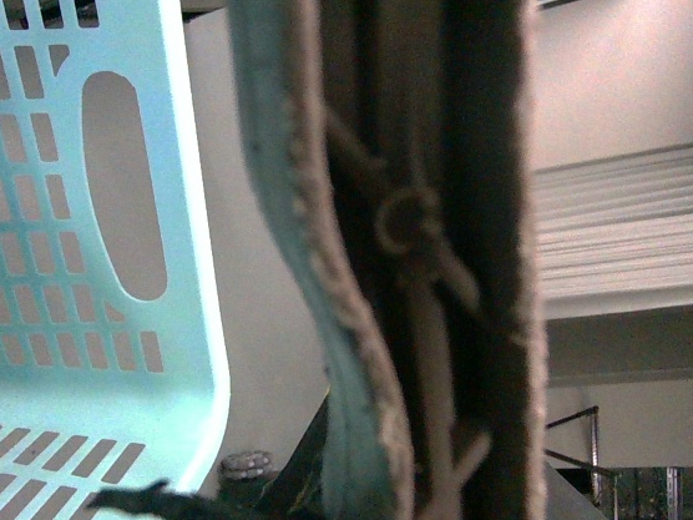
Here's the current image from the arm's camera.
### The spot at x=143, y=60 or the spot at x=4, y=227, farther from camera?
spot at x=4, y=227

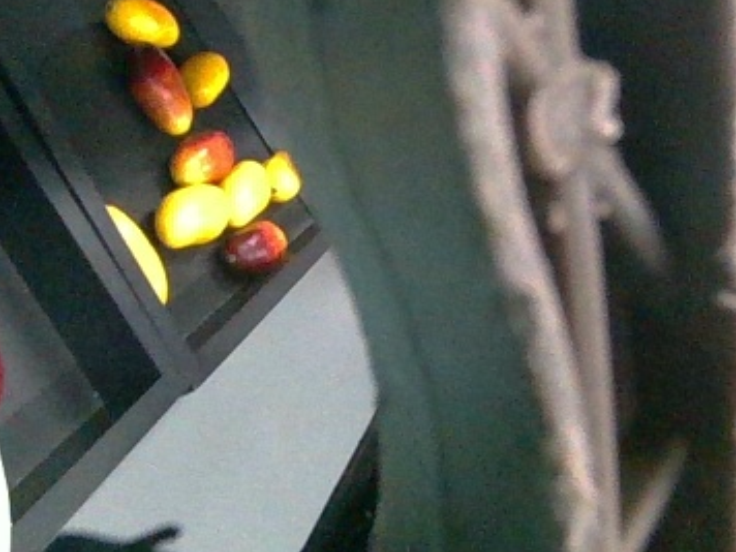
### The spot at x=56, y=168 or the spot at x=249, y=195, farther from camera?
spot at x=249, y=195

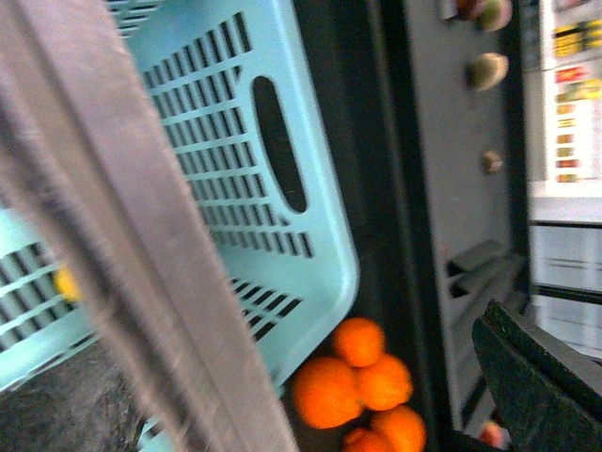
### The spot at x=480, y=344 or the spot at x=233, y=217, farther from camera?
spot at x=233, y=217

